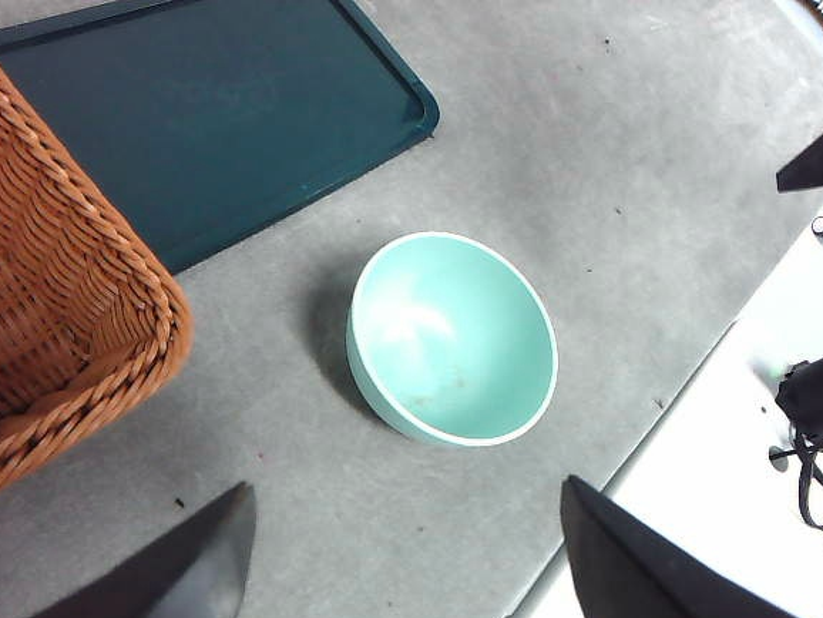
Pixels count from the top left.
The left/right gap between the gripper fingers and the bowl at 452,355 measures 2.4 cm right.
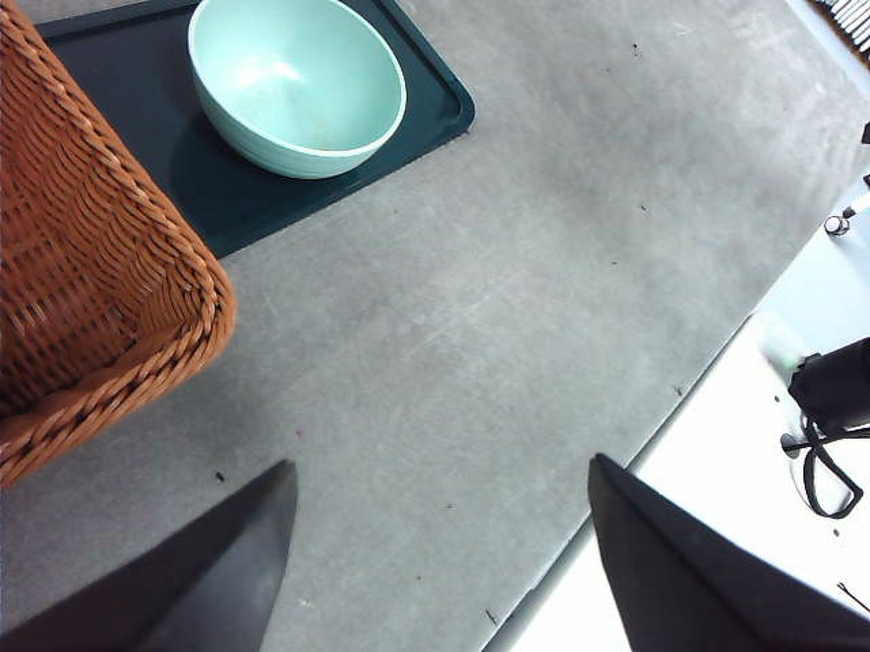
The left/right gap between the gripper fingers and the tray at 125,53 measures 18.8 cm left.
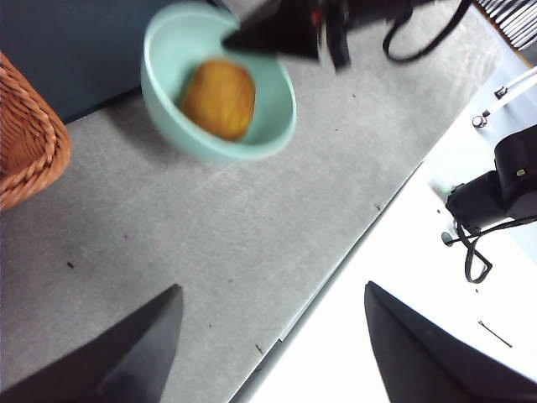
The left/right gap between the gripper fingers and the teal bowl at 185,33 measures 7.4 cm left.
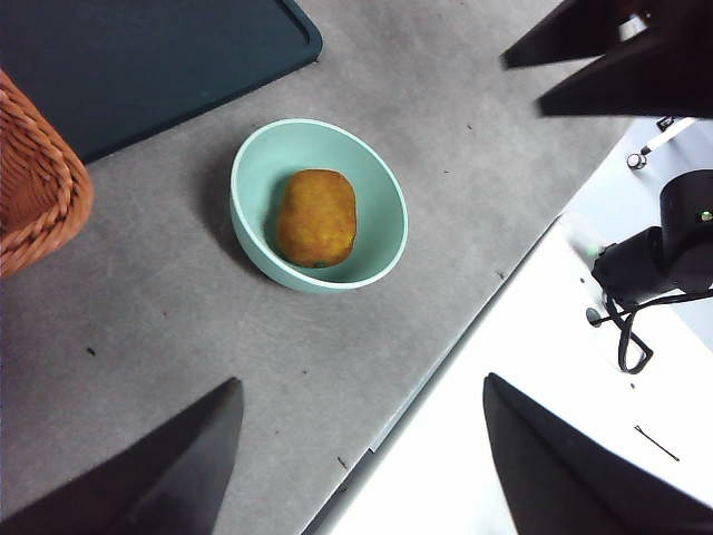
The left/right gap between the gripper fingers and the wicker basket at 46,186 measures 15.4 cm left.
